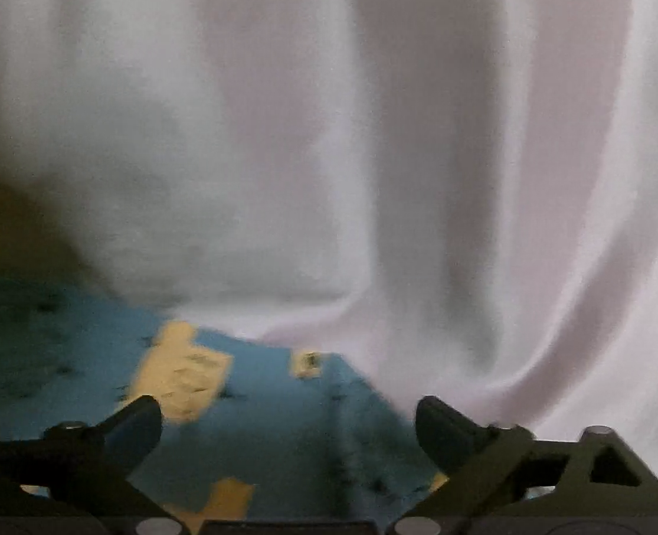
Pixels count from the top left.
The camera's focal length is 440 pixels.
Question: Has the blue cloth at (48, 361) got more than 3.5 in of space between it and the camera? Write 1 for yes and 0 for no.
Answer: 1

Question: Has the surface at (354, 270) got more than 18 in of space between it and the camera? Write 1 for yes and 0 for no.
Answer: 0

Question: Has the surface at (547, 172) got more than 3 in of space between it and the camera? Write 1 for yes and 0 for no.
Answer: 1

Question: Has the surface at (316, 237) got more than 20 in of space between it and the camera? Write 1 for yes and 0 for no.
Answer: 0

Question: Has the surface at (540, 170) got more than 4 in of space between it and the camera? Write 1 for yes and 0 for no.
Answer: 1

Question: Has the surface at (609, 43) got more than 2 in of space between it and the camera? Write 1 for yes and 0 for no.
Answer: 1

